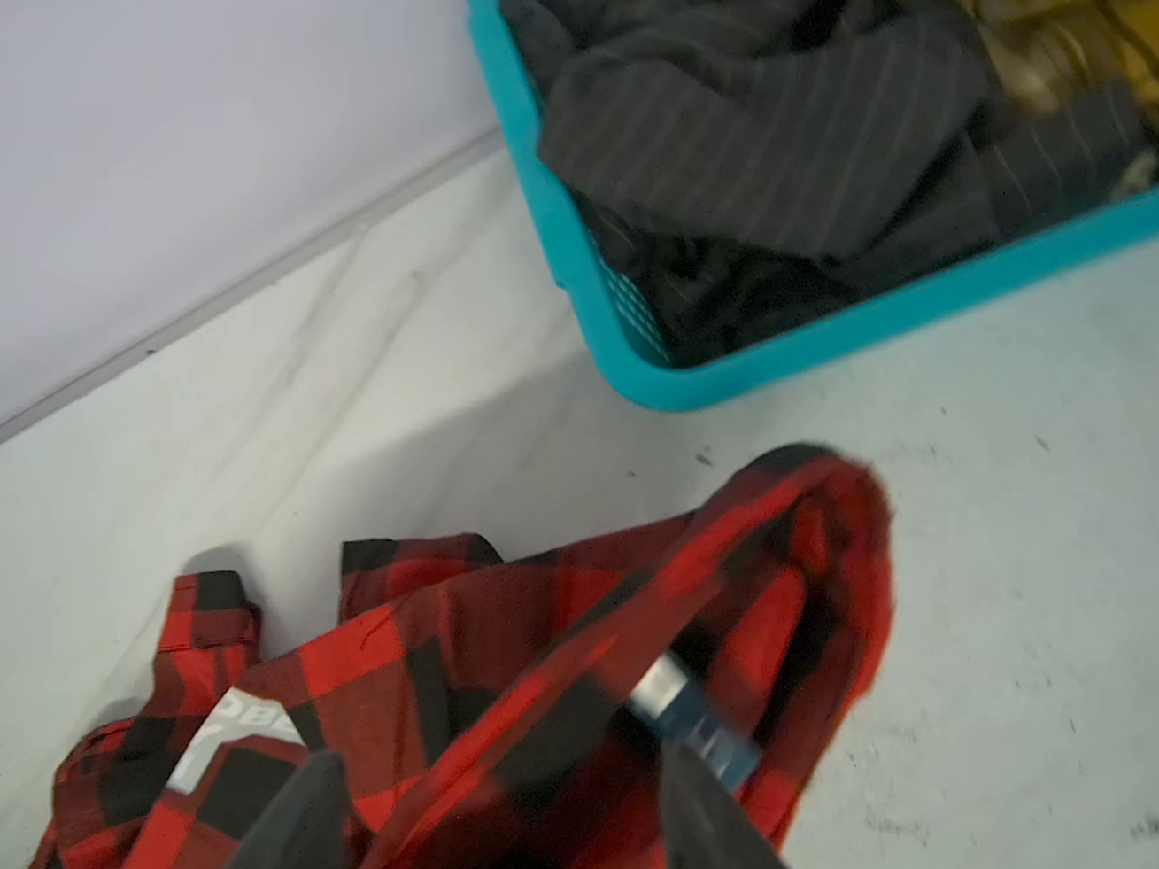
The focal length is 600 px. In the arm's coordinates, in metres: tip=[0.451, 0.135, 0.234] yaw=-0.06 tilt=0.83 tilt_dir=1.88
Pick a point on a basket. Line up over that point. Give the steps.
Basket: at (656, 384)
Spot straight below the gripper: (655, 681)
Offset right in the picture ≈ 0.021 m
Offset up in the picture ≈ 0.098 m
Picture right, in the arm's axes = (cos(yaw), sin(yaw)) = (cos(-0.06), sin(-0.06)) = (0.998, -0.060)
Picture up, in the arm's axes = (-sin(yaw), cos(yaw)) = (0.060, 0.998)
Move = offset right × picture right + offset up × picture up = 0.021 × (0.998, -0.060) + 0.098 × (0.060, 0.998) = (0.027, 0.097) m
New position = tip + move = (0.451, 0.135) + (0.027, 0.097) = (0.478, 0.232) m
Length of the move = √(0.027² + 0.097²) = 0.101 m
Lined up to begin with (within 0.02 m)? 0.101 ≥ 0.02, so no
